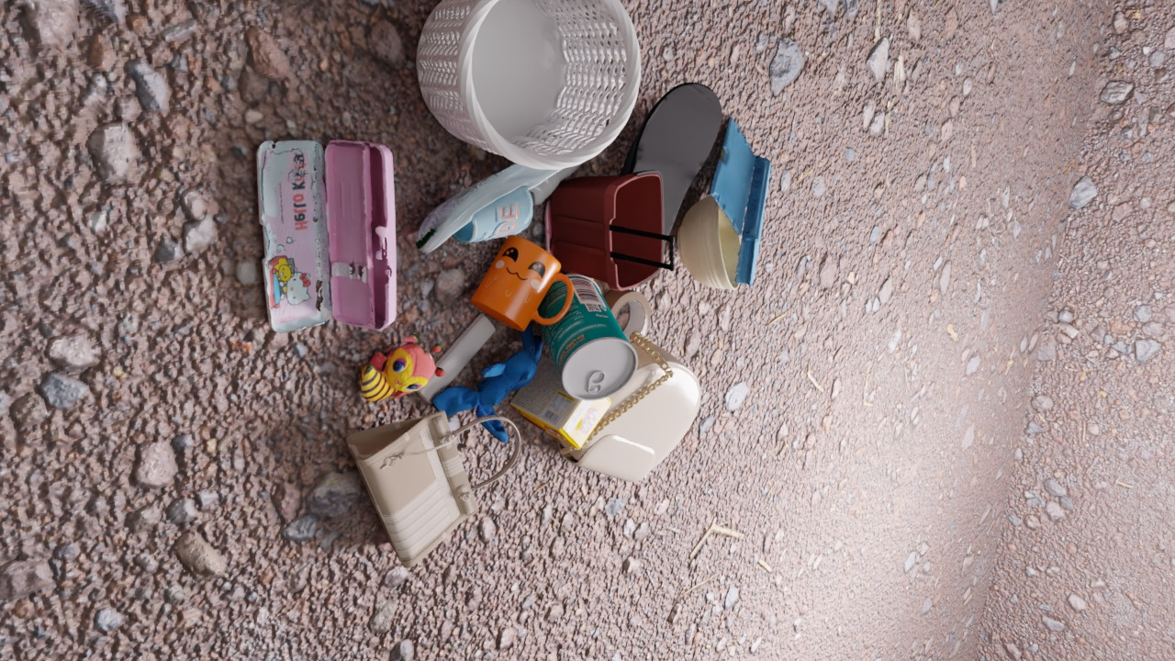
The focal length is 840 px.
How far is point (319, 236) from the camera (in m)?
0.823
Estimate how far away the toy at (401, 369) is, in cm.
99.6
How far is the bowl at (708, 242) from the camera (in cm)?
128.6
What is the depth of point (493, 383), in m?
1.061
